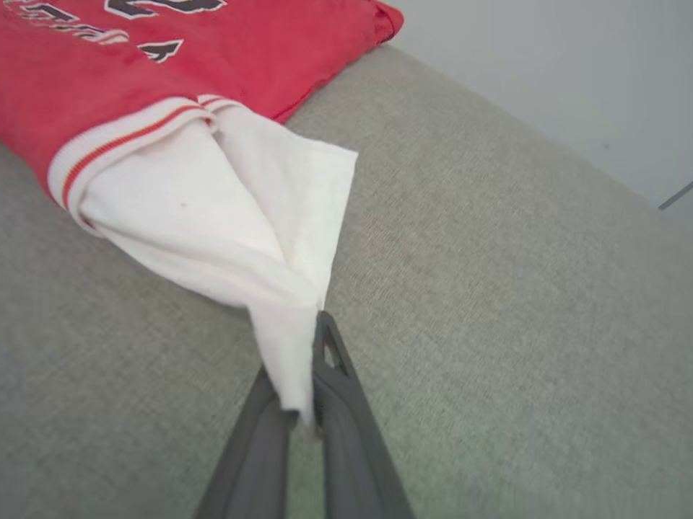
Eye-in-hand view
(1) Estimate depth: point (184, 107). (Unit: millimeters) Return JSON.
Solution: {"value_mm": 118}
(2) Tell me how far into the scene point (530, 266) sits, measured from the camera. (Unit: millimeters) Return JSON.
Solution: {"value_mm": 207}
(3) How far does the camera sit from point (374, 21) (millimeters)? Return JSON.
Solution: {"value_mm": 286}
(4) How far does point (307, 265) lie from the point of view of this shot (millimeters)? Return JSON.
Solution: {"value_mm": 116}
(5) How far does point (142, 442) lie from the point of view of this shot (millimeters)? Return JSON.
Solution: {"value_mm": 112}
